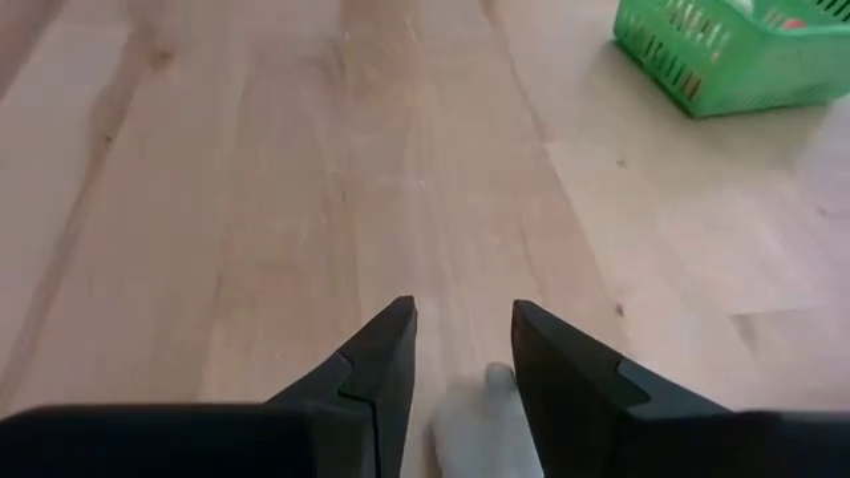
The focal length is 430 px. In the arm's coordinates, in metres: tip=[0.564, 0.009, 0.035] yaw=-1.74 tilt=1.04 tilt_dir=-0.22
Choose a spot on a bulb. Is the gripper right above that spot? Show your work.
Bulb: pixel (485, 424)
Where the gripper would land: (449, 371)
Error right in the picture: about 0.011 m
Error up in the picture: about -0.015 m
Picture right, in the arm's axes = (cos(yaw), sin(yaw)) = (cos(-1.74), sin(-1.74)) = (-0.168, -0.986)
Picture up, in the arm's axes = (-sin(yaw), cos(yaw)) = (0.986, -0.168)
Move = error right * picture right + error up * picture up = 0.011 * (-0.168, -0.986) + (-0.015) * (0.986, -0.168) = (-0.017, -0.008) m
New position = tip + move = (0.564, 0.009) + (-0.017, -0.008) = (0.547, 0.001) m
Length of the move = sqrt((-0.017)^2 + (-0.008)^2) = 0.019 m
Lined up (within 0.02 m)? 0.019 < 0.02, so yes
